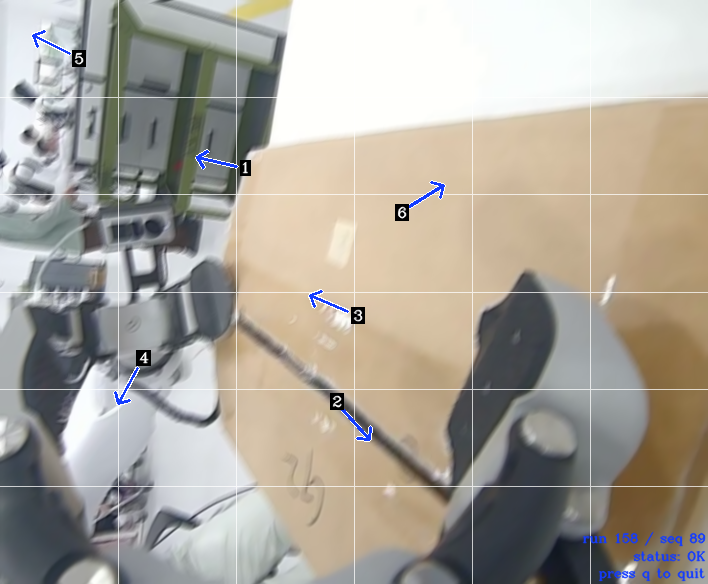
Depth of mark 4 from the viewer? 45.1 centimetres
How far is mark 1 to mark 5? 550.5 centimetres
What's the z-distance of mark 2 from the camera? 20.5 centimetres
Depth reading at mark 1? 198.7 centimetres
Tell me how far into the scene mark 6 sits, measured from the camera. 17.8 centimetres
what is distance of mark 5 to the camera 520.7 centimetres
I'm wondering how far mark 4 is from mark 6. 42.6 centimetres
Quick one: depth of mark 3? 25.0 centimetres
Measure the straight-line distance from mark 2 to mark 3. 8.4 centimetres
